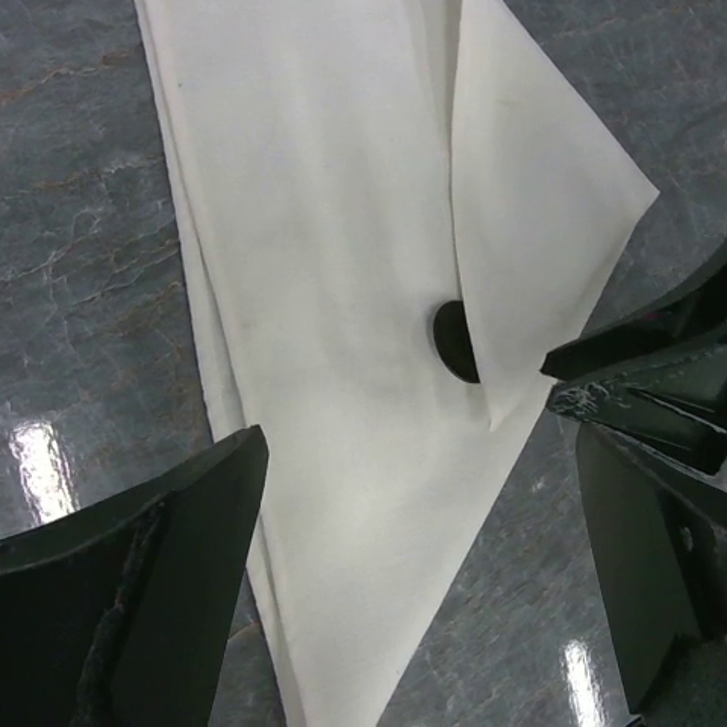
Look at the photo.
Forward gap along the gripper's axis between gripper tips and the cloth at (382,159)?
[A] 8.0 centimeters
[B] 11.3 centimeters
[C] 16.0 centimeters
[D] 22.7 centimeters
[D]

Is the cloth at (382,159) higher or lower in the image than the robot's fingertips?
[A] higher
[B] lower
[A]

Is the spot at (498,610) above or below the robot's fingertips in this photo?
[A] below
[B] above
[A]

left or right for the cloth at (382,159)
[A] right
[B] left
[B]

